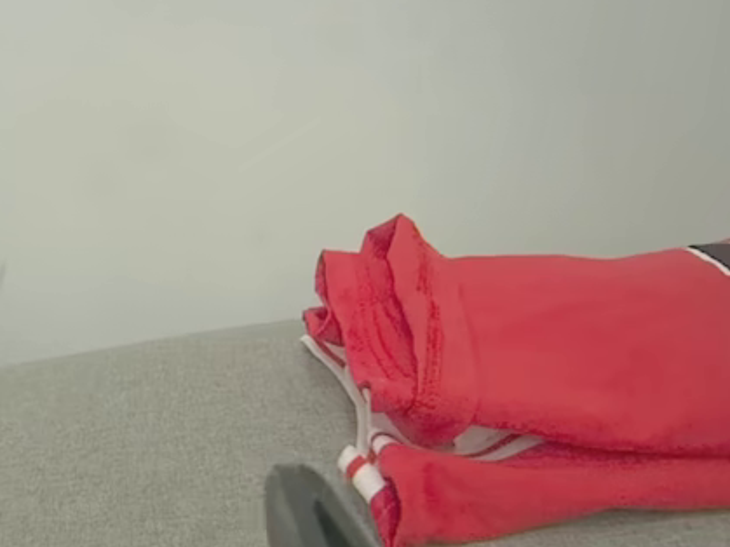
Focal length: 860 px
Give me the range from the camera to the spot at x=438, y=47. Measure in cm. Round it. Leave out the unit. 55
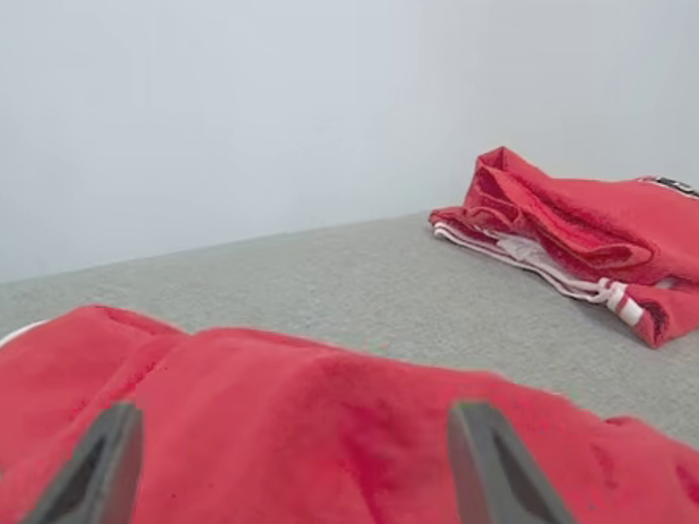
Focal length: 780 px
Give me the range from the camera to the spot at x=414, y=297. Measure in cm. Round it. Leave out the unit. 44
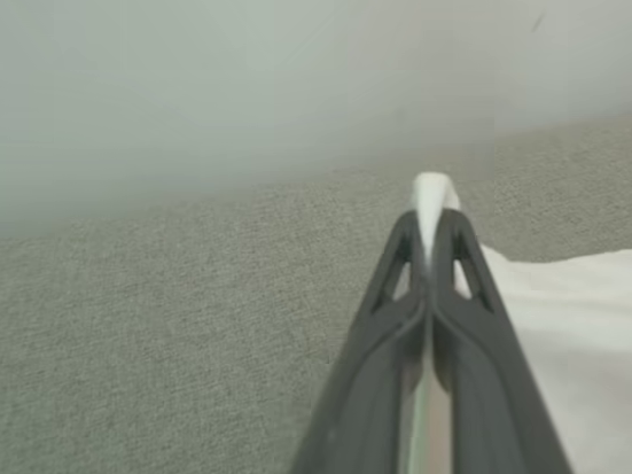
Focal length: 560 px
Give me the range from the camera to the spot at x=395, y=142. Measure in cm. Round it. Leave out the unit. 45
